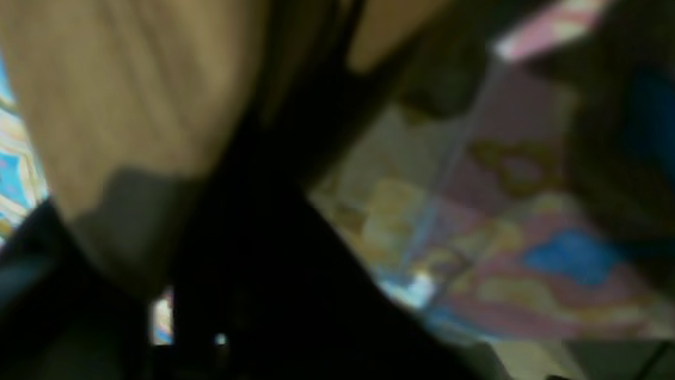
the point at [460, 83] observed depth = 12.4cm
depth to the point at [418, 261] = 15.5cm
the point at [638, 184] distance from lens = 12.4cm
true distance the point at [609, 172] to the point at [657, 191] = 0.8cm
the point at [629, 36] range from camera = 10.9cm
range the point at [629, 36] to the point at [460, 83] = 2.6cm
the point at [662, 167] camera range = 12.0cm
